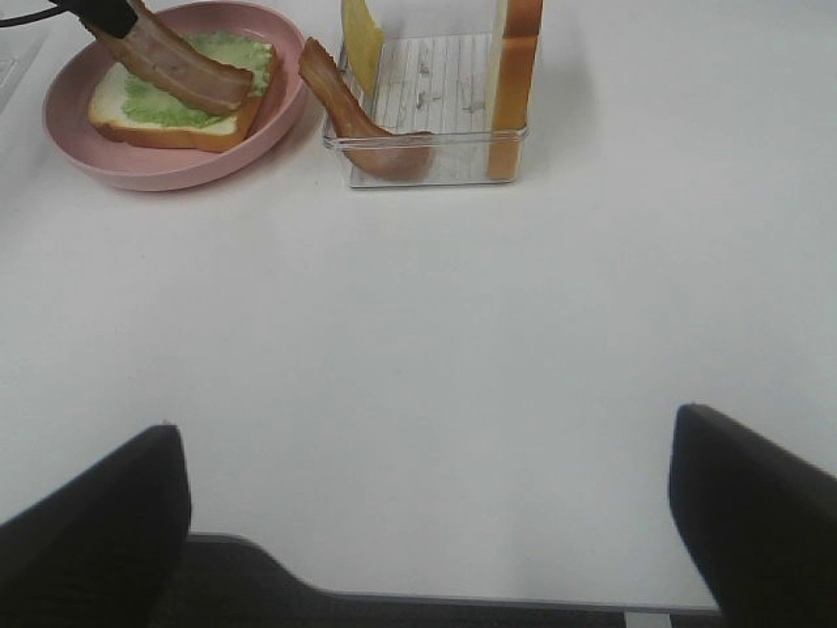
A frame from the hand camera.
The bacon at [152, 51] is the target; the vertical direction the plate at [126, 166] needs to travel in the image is up.
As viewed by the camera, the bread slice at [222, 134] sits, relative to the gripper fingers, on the left.
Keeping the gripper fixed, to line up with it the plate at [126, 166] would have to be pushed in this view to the right.
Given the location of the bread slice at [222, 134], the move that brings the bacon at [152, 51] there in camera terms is 4.0 cm right, 5.0 cm down and 2.3 cm forward.
